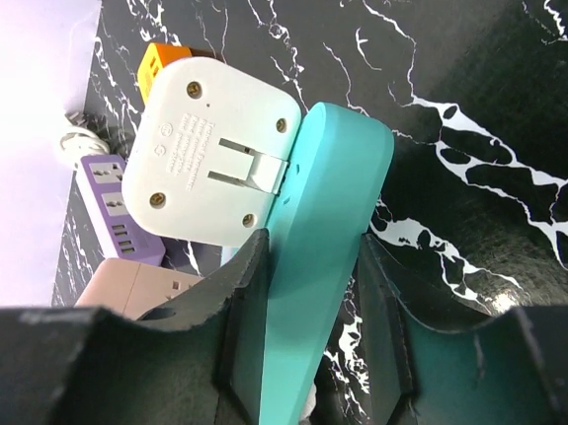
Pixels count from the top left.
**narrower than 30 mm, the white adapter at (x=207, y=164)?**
Nope.

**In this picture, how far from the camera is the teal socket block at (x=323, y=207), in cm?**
Around 13.2 cm.

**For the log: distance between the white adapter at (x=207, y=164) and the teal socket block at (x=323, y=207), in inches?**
Around 1.8 in.

